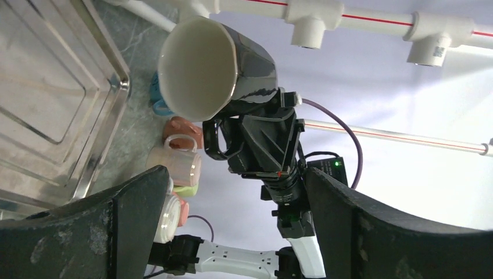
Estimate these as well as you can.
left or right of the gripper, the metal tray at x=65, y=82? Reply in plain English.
The side of the gripper that the metal tray at x=65, y=82 is on is the left.
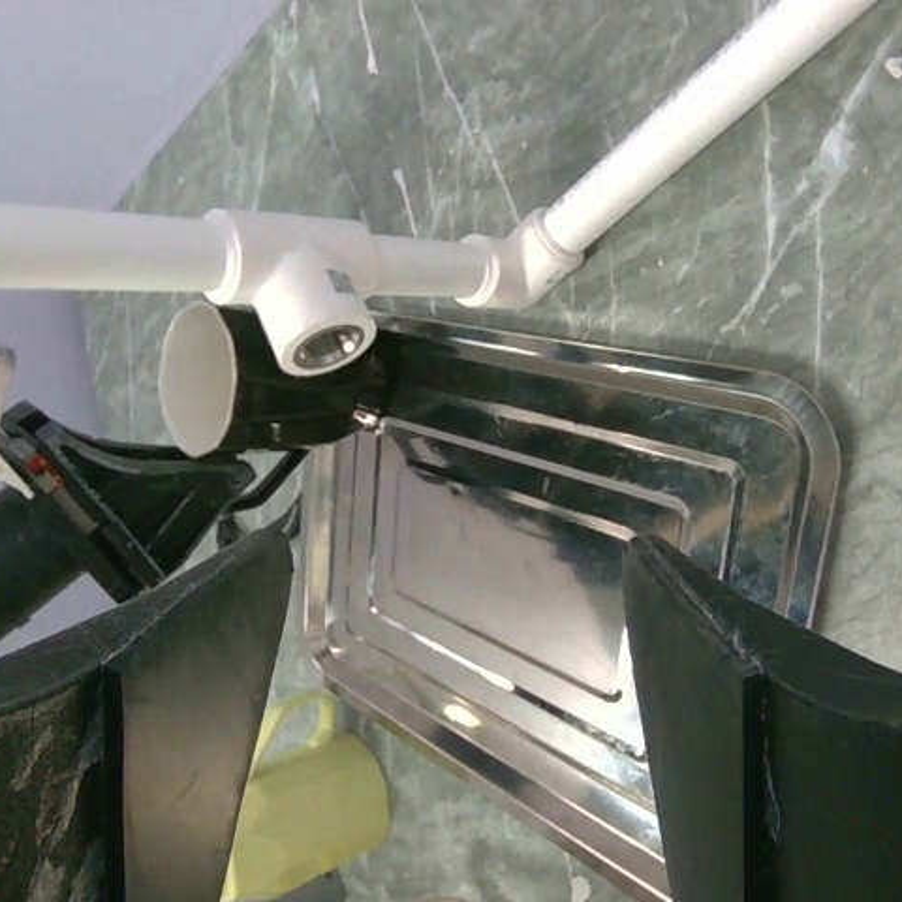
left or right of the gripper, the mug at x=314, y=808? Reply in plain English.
The side of the gripper that the mug at x=314, y=808 is on is the left.
